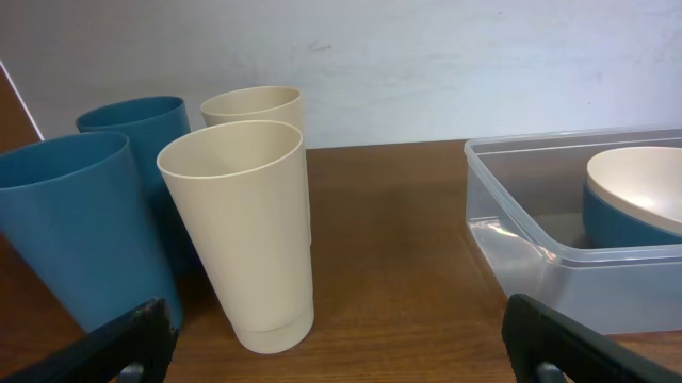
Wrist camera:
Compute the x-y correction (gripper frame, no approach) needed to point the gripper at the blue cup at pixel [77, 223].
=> 16.2 cm left / 3.8 cm down.
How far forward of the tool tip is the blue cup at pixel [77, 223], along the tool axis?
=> About 10.9 cm.
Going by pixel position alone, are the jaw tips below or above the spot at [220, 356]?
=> Above.
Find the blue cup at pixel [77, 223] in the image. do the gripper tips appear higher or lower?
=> Lower.
